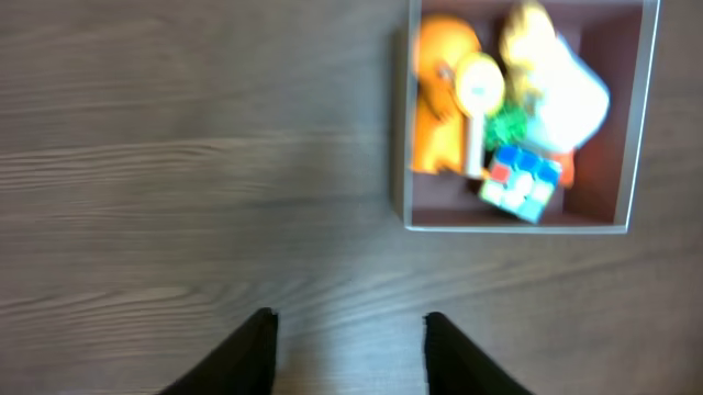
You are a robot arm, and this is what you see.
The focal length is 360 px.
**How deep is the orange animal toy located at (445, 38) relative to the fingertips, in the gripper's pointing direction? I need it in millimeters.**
263 mm.

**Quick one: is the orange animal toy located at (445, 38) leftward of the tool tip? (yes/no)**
No.

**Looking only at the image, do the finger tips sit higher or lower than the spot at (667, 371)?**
Higher.

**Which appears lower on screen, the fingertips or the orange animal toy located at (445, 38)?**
The fingertips.

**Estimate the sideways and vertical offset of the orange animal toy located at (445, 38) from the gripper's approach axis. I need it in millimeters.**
Right: 79 mm, then up: 61 mm.

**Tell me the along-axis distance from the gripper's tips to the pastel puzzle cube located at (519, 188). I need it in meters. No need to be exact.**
0.22 m.

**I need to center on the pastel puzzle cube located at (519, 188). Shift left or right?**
Right.

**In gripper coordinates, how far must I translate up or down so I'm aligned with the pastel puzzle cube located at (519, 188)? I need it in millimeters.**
Down: 61 mm.

